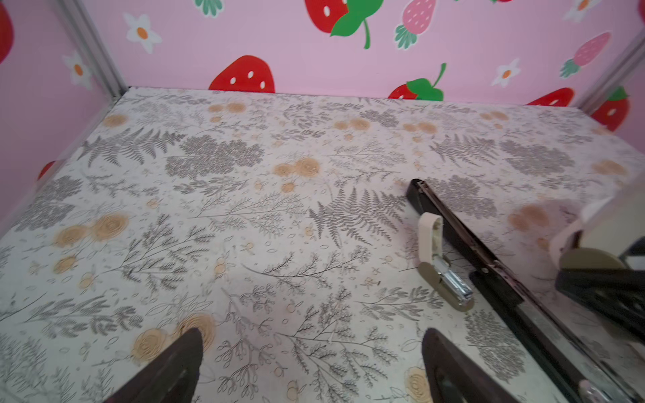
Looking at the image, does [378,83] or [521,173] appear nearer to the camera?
[521,173]

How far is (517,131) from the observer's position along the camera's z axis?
502mm

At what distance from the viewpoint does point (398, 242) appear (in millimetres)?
304

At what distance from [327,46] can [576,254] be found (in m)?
0.524

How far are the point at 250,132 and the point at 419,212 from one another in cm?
32.4

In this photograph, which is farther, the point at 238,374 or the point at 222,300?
the point at 222,300

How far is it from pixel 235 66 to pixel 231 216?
1.238 feet

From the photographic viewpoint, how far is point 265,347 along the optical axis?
0.221 m

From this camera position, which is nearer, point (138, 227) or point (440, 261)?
point (440, 261)

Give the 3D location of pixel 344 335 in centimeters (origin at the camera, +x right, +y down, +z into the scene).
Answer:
(3.2, 12.0, 23.2)

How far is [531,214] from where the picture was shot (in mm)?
354

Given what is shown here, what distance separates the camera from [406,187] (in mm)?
370

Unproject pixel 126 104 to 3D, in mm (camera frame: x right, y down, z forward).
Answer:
(-373, -200, 449)

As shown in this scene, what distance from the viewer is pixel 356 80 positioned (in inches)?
21.58

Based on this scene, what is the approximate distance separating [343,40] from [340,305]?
1.658 feet

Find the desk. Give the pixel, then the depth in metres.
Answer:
[244,209], 0.318 metres

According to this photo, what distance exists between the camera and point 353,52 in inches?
19.95

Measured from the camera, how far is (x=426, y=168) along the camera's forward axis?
1.319 feet
